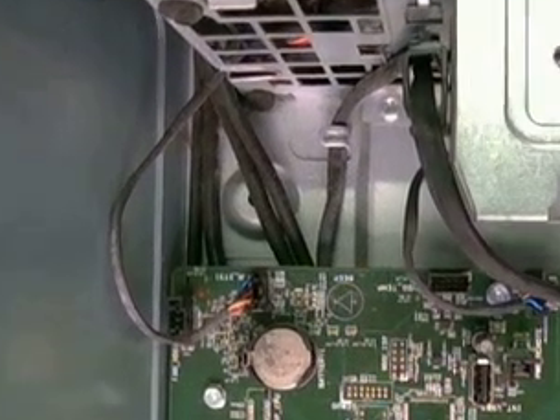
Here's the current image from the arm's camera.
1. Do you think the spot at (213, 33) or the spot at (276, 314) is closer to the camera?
The spot at (213, 33)
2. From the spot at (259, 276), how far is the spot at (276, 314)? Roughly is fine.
2 cm
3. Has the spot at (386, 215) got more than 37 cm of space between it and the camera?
No
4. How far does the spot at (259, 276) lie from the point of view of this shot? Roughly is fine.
23 cm
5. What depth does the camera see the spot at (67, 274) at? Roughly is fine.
19 cm
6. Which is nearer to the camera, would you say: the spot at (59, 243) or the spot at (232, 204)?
The spot at (59, 243)
